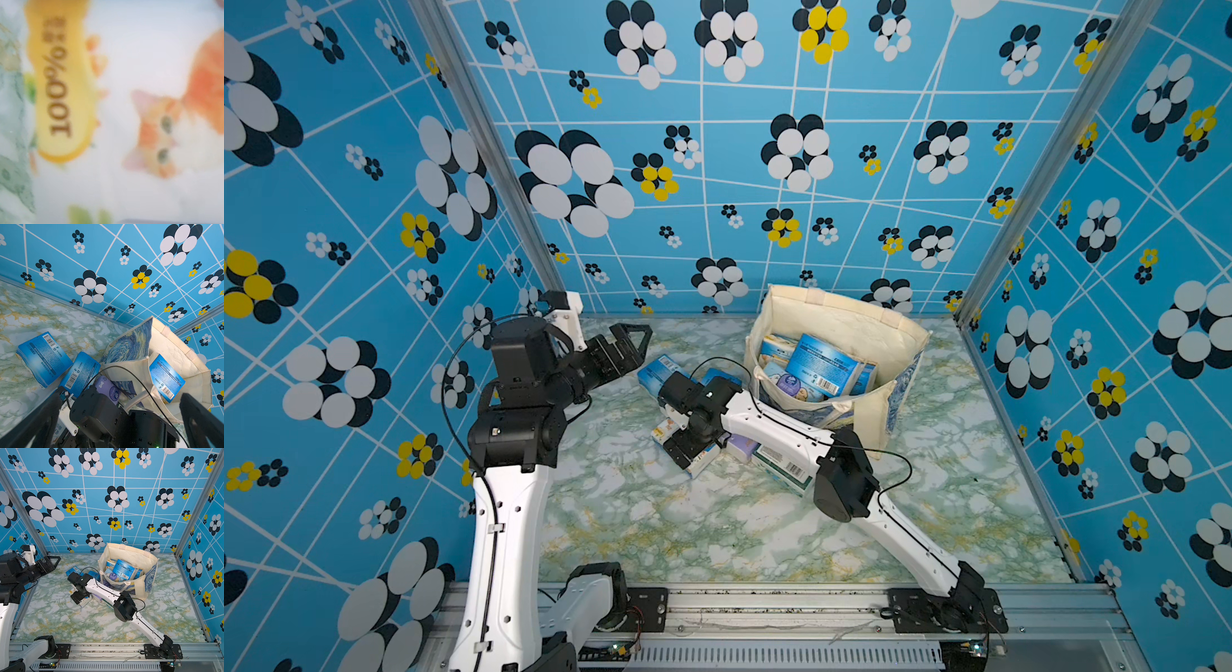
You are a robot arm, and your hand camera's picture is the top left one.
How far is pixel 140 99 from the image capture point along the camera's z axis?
0.175 ft

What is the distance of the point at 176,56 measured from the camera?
0.051 metres

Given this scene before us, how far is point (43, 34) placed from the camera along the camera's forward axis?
0.062 metres

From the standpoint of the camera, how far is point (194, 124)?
1.91 inches

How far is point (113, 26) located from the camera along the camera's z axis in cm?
5.6

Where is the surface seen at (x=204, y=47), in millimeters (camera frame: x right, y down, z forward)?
(16, -11, 49)

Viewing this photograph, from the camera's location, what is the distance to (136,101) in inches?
2.12

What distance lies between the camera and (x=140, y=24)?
0.054m

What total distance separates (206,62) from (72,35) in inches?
1.02

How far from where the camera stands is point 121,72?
0.055 meters

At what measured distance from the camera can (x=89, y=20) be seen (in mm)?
59

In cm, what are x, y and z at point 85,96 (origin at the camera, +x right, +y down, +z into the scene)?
(-0.4, -0.3, 5.8)

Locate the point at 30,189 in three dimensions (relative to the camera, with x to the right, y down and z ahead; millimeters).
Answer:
(-37, 37, 159)
